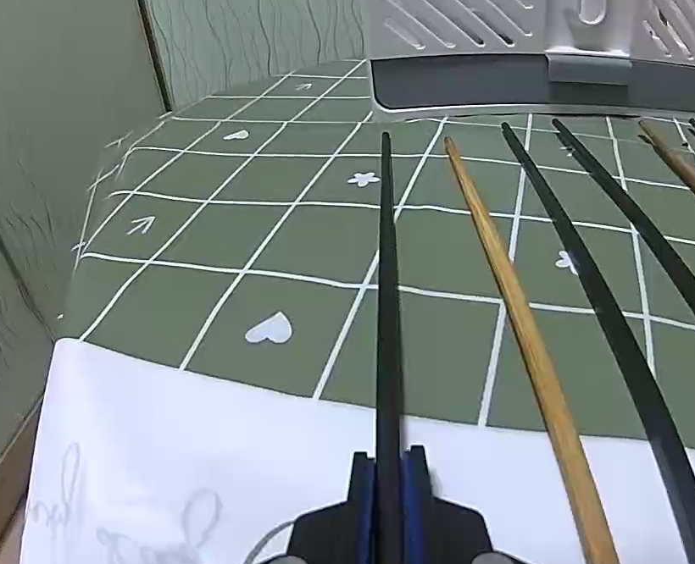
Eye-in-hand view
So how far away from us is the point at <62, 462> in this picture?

It's roughly 15.5 cm from the lens.

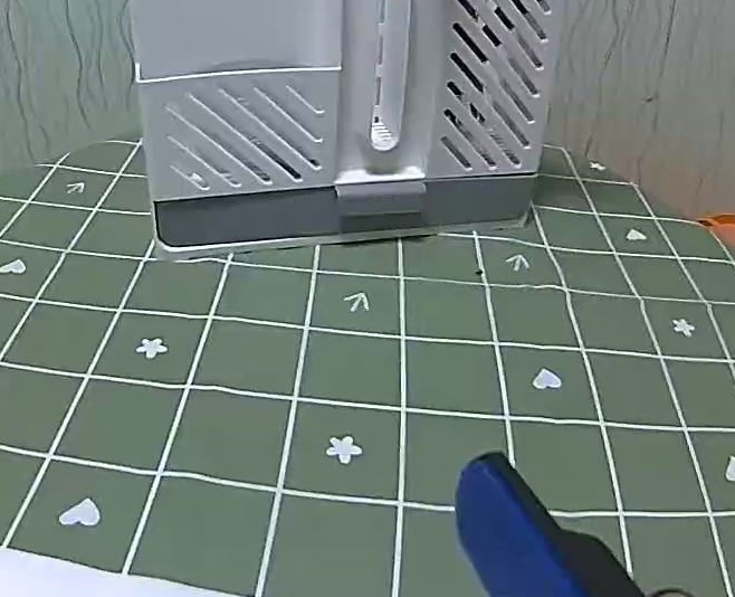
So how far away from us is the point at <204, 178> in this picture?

It's roughly 39.4 cm from the lens.

